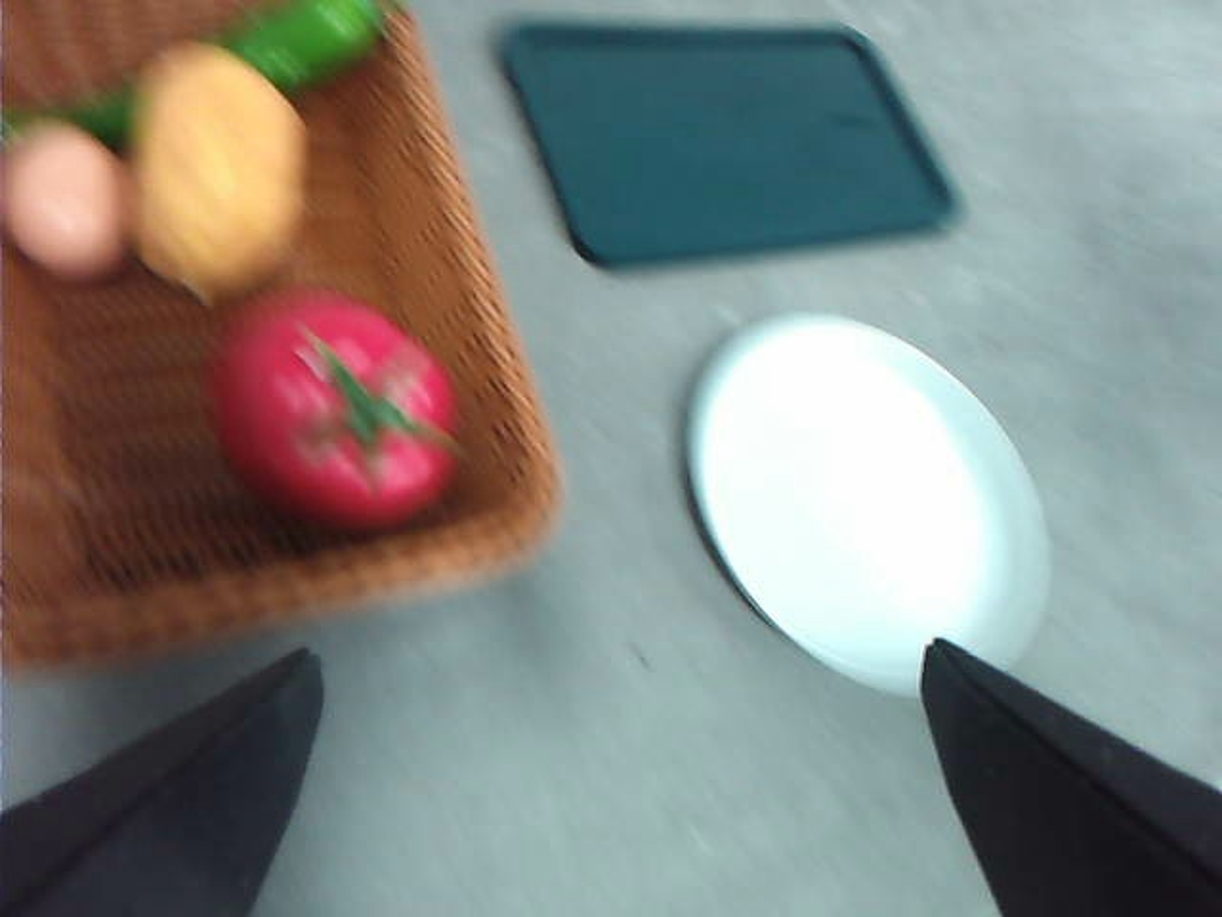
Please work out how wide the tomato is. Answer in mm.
Around 78mm across.
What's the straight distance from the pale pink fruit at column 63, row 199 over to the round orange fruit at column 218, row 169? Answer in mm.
Around 60mm, point to point.
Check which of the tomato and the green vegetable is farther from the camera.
The green vegetable is the more distant one.
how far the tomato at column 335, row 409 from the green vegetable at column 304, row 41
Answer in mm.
Somewhere around 186mm.
